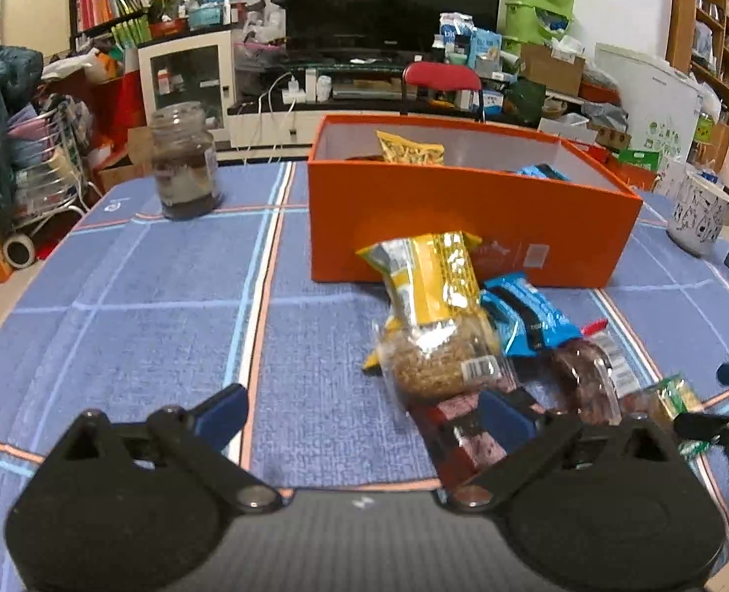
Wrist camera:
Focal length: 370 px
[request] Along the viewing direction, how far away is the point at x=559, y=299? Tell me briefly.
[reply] Roughly 11.8 inches.
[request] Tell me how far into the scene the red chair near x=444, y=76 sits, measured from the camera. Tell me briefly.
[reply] Roughly 46.1 inches from the viewpoint.
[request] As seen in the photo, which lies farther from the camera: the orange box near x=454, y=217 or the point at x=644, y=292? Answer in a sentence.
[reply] The point at x=644, y=292 sits farther back.
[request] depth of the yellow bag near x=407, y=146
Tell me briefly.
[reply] Approximately 12.4 inches.
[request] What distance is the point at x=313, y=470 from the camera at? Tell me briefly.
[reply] Estimated at 7.2 inches.
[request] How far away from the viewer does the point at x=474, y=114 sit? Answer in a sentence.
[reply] That's 54.0 inches.
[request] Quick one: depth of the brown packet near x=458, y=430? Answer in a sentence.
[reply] The depth is 6.9 inches.
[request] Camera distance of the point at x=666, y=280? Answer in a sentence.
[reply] That's 13.2 inches.
